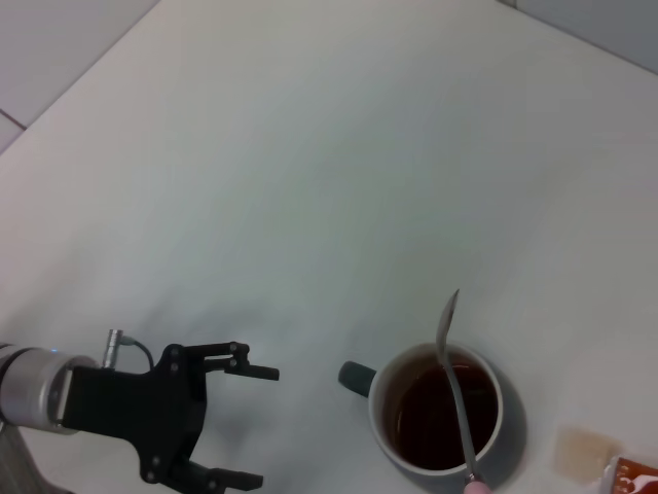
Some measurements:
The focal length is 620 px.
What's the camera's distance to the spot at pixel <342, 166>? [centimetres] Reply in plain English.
Relative to the camera, the spot at pixel <342, 166> sits at a depth of 56.1 centimetres.
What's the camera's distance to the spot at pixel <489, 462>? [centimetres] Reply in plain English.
Relative to the camera, the spot at pixel <489, 462> sits at a depth of 41.6 centimetres.
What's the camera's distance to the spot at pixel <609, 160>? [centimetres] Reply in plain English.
Relative to the camera, the spot at pixel <609, 160> sits at a depth of 47.4 centimetres.
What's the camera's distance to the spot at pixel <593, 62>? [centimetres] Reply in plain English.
Relative to the camera, the spot at pixel <593, 62> sits at a depth of 51.4 centimetres.
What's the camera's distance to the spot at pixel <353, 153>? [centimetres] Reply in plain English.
Relative to the camera, the spot at pixel <353, 153> sits at a depth of 56.3 centimetres.
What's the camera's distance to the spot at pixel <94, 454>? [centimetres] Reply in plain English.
Relative to the camera, the spot at pixel <94, 454> sits at a depth of 52.5 centimetres.
